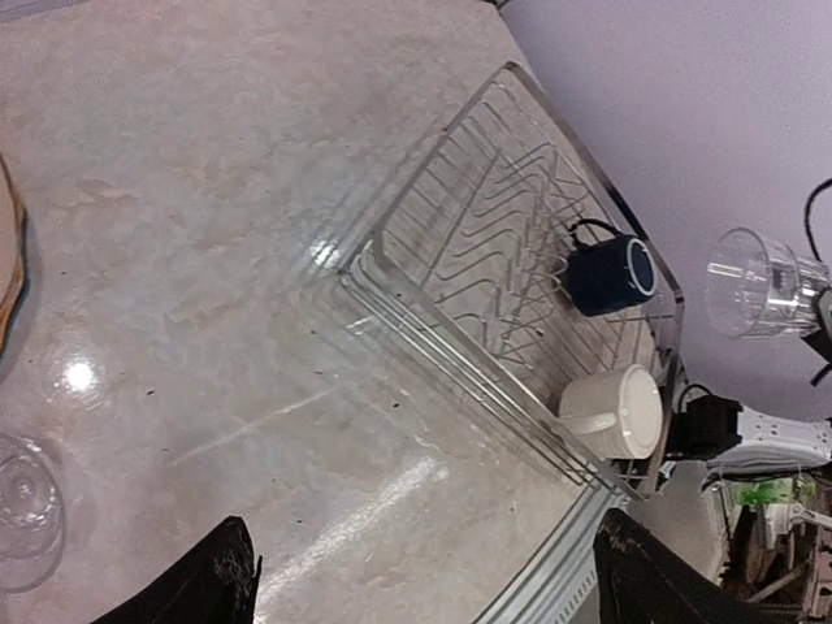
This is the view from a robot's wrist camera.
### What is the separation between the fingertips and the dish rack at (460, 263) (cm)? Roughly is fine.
39

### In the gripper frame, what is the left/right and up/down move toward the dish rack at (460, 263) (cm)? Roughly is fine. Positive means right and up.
(5, -7)

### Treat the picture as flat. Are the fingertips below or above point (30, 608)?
above

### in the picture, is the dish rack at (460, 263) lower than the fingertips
no

